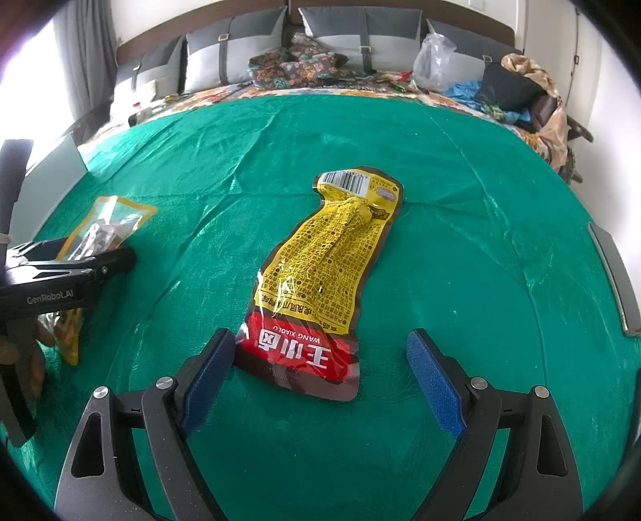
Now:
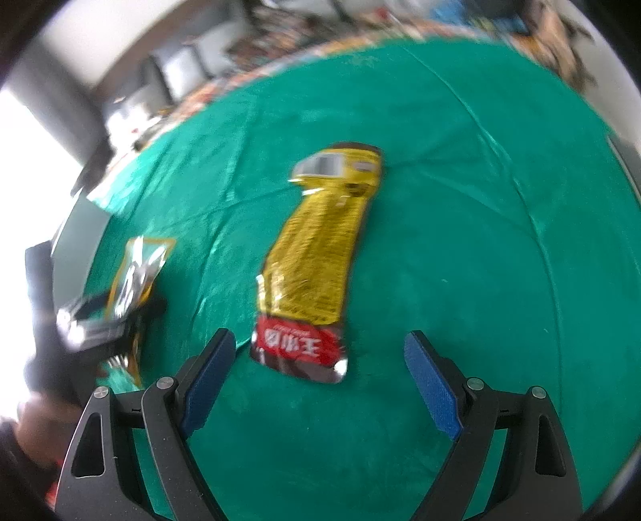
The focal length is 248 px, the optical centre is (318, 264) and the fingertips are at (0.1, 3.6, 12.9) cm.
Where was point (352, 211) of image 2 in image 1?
[373, 229]
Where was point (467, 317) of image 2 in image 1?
[473, 346]
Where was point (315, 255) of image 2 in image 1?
[332, 261]
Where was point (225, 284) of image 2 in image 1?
[209, 271]
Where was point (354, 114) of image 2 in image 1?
[373, 150]
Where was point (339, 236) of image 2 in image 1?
[358, 249]
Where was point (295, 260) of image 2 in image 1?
[312, 260]
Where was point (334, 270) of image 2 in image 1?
[349, 282]
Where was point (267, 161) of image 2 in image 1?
[280, 165]
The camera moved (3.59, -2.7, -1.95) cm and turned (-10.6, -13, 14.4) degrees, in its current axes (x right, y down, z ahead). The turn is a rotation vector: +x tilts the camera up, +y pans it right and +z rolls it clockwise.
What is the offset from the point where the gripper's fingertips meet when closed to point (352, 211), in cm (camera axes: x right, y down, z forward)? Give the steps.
Same point in image 1: (373, 229)
Lens distortion: small
With the camera's turn undone = (373, 229) rotated by (10.6, 13, -14.4) degrees = (422, 154)
Disparity in x = 422 - 352 = 70 px
Pixels from centre = 422 - 318 = 104 px
Depth = (focal length · move right - pixels from centre · move ahead) / disparity = (248 · 3.59 - 104 · (-1.95)) / 70 = (890.32 - (-202.8)) / 70 = 1093.12 / 70 = 15.6 cm
Right of the camera = (x - centre x) · depth / focal length = (352 - 318) · 15.6 / 248 = 2.1 cm
Down from the camera = (y - centre y) · depth / focal length = (211 - 264) · 15.6 / 248 = -3.3 cm
From the fingertips = (right, down, depth) - fingertips = (2.1, -3.3, 15.6) - (0.1, 3.6, 12.9) = (2.0, -6.9, 2.7) cm
Between the fingers? no
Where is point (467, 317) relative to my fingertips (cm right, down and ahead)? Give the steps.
Same point in image 1: (473, 346)
Lens distortion: too large to triangulate
Estimated depth ≈ 11.4 cm
Right of the camera ≈ 8.1 cm
Down from the camera ≈ 2.9 cm
From the fingertips = (right, down, depth) - fingertips = (8.1, 2.9, 11.4) - (0.1, 3.6, 12.9) = (8.0, -0.7, -1.5) cm
Between the fingers? no
